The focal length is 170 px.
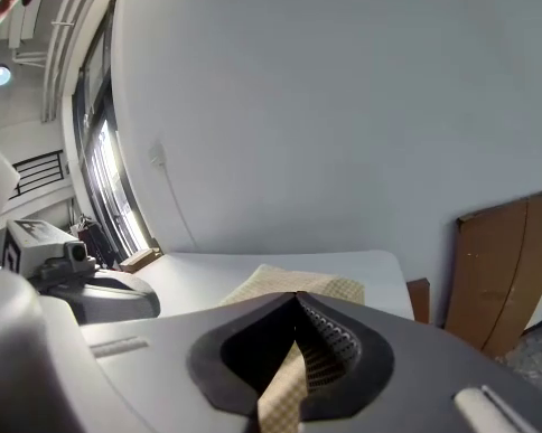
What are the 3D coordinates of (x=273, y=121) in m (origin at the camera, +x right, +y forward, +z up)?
(0.002, 0.466, 0.283)

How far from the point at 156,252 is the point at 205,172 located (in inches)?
30.26

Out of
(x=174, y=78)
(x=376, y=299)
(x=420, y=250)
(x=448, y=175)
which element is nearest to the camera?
(x=376, y=299)

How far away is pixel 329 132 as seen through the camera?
41.1 cm

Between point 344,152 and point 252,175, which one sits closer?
point 344,152

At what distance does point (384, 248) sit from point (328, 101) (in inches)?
18.55

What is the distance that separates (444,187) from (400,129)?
0.679 ft

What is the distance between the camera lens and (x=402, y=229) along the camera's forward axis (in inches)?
16.20

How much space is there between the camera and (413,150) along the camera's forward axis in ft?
1.078

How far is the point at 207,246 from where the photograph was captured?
811mm

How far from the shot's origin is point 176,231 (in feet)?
2.934

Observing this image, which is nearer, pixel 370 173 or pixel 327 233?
pixel 370 173

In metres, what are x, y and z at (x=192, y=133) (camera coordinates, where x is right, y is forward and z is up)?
(-0.319, 0.615, 0.322)

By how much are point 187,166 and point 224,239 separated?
35.2cm

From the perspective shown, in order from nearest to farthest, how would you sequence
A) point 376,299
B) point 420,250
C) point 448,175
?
point 376,299
point 448,175
point 420,250

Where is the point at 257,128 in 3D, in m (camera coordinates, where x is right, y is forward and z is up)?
(-0.049, 0.495, 0.274)

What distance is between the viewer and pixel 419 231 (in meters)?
0.387

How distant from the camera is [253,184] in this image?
573 millimetres

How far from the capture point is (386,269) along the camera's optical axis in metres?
0.256

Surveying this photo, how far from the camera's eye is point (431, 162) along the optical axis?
0.315 metres

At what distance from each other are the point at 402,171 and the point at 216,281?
593 millimetres

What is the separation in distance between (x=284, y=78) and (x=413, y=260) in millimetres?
688

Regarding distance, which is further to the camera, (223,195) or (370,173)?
(223,195)
